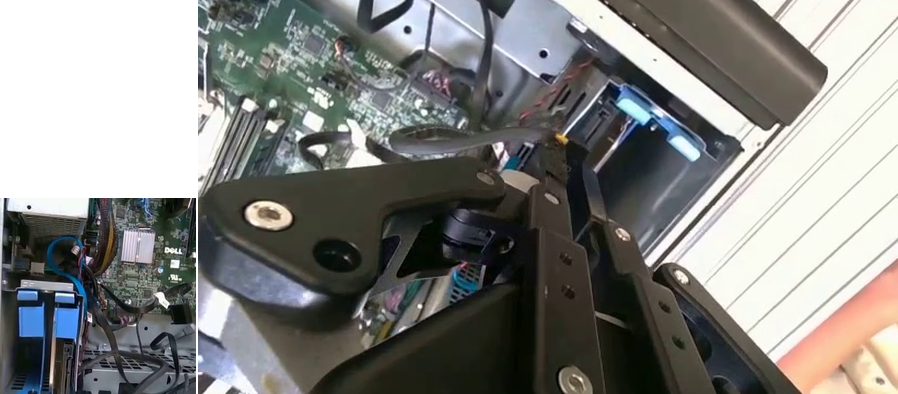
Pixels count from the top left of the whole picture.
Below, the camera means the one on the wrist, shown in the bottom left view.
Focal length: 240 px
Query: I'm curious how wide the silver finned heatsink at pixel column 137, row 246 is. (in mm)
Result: 43 mm
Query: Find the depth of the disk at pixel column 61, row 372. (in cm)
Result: 21.7 cm
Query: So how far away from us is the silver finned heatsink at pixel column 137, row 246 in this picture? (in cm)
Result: 32.1 cm
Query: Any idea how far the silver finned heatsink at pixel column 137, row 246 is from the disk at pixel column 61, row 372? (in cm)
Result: 20.8 cm
